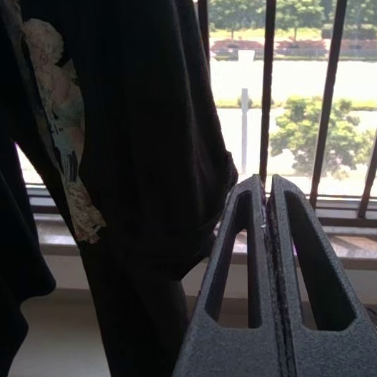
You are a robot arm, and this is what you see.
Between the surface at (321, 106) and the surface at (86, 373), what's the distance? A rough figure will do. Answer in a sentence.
My estimate is 947 millimetres.
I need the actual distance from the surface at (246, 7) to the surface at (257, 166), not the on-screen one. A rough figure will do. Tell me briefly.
Approximately 385 millimetres.
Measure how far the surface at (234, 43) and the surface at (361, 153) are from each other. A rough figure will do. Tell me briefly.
Close to 405 millimetres.
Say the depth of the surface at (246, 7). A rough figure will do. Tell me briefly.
Looks like 924 millimetres.
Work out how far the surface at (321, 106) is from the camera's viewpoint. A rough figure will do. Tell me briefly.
Roughly 1014 millimetres from the viewpoint.
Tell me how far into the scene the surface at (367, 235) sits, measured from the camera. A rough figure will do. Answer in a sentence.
It's roughly 1181 millimetres from the lens.
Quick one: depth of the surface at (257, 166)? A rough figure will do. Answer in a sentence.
The surface at (257, 166) sits about 1154 millimetres away.
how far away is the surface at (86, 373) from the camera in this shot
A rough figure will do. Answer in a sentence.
I'd say 1292 millimetres.
